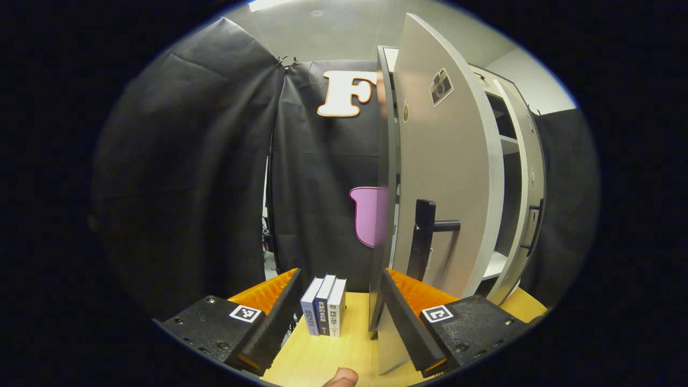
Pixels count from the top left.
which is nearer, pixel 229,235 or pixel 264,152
pixel 229,235

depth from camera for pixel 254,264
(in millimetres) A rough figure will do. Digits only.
565

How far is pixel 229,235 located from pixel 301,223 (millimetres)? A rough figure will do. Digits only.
308

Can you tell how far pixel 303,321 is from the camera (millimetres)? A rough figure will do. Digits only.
485

